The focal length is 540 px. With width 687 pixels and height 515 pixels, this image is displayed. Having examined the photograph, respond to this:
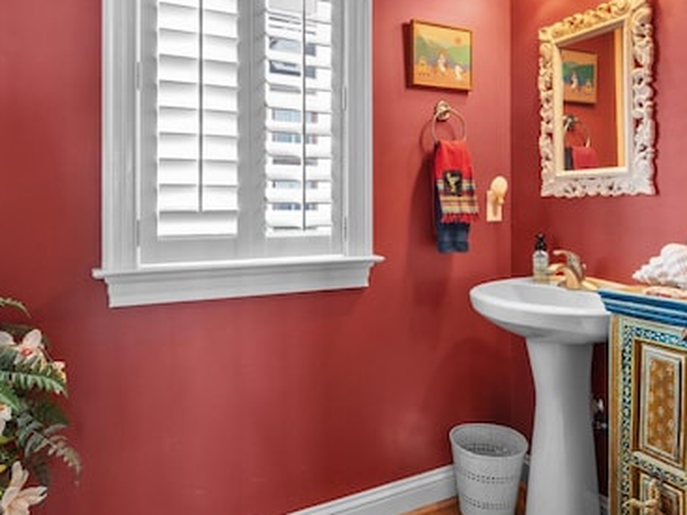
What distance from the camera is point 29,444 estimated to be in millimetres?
1253

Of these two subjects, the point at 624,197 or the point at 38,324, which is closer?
the point at 38,324

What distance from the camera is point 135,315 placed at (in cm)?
165

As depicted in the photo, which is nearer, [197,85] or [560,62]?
[197,85]

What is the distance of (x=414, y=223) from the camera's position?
6.88ft

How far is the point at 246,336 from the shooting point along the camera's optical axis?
5.96 feet

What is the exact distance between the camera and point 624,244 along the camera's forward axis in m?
1.88

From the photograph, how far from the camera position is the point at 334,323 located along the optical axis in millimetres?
1968

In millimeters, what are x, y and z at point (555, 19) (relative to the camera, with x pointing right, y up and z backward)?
(829, 936, -2022)

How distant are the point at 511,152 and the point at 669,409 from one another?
1.21 m

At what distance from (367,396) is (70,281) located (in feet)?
3.63

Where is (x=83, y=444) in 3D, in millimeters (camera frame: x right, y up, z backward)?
(-754, -534, -1613)

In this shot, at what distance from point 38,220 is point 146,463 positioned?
80 cm

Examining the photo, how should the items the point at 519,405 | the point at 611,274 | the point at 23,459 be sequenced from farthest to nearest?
the point at 519,405 → the point at 611,274 → the point at 23,459

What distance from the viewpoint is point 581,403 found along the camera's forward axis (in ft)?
6.15

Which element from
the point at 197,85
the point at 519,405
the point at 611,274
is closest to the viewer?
the point at 197,85

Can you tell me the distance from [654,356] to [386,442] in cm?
104

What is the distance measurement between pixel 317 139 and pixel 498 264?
99cm

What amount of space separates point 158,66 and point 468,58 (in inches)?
48.0

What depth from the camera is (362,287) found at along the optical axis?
200 cm

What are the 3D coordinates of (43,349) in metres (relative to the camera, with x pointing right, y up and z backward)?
(-0.75, -0.22, -1.37)

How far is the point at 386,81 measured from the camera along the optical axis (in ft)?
6.48

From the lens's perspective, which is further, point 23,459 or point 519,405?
point 519,405
